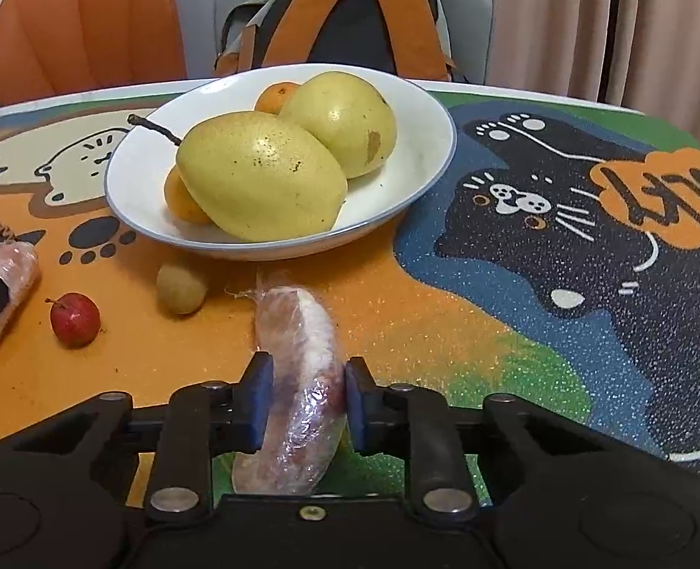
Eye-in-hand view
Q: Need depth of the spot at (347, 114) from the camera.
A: Roughly 0.230 m from the viewpoint.
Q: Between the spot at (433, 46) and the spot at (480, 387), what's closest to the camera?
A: It's the spot at (480, 387).
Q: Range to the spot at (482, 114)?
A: Approximately 0.348 m.
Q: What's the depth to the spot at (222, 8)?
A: The spot at (222, 8) sits about 0.687 m away.
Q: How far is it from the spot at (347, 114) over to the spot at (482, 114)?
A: The distance is about 0.168 m.
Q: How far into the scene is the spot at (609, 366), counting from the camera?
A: It's 0.190 m away.
